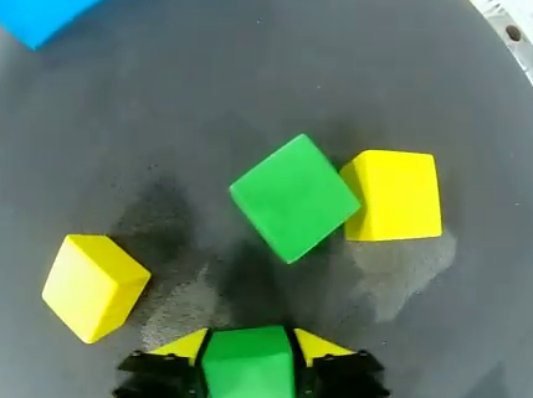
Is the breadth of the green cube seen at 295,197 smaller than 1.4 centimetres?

no

